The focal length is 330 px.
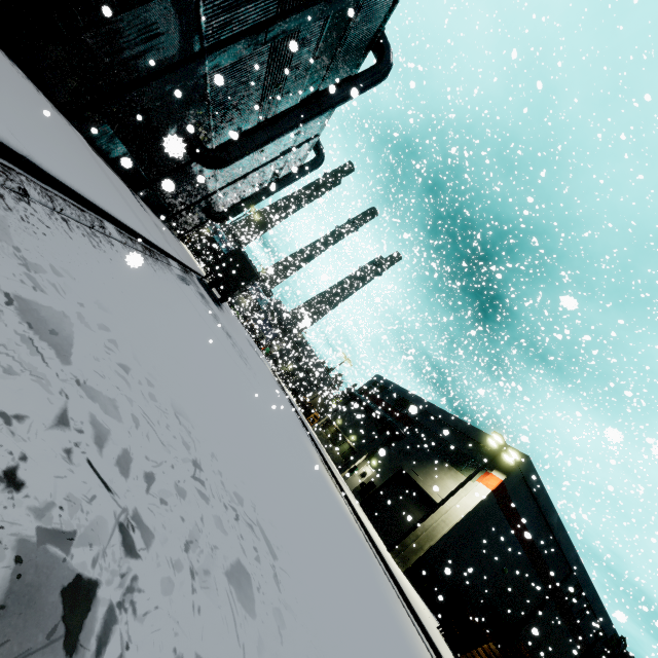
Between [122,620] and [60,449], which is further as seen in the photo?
[60,449]

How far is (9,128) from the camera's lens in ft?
12.8

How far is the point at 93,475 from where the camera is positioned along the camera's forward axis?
6.30 feet

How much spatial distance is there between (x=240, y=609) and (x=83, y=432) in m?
1.70

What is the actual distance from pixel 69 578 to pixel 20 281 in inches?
86.8

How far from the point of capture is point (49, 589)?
1309 millimetres

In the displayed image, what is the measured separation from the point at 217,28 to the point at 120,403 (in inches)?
518

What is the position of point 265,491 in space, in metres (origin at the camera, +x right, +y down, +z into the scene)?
(-0.97, 2.49, 5.03)

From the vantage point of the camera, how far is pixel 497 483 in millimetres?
21219

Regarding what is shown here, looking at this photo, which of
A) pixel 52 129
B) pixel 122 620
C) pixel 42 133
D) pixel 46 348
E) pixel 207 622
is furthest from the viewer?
pixel 52 129

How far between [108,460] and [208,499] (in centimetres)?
124

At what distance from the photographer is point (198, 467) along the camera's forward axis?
11.0 feet

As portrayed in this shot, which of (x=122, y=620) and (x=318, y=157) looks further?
(x=318, y=157)

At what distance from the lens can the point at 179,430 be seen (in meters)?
3.51

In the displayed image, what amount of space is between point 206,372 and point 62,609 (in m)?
5.46

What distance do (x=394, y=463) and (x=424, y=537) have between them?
24.6ft

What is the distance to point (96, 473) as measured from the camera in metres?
1.95

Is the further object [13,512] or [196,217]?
[196,217]

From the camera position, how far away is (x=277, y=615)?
2855mm

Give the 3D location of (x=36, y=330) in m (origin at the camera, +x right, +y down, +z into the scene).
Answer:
(-2.06, 0.01, 2.32)

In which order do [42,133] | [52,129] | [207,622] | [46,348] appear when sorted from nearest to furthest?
1. [207,622]
2. [46,348]
3. [42,133]
4. [52,129]

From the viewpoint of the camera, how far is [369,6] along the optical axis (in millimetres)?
14656

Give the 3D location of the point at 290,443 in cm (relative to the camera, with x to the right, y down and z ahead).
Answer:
(-141, 421, 1207)
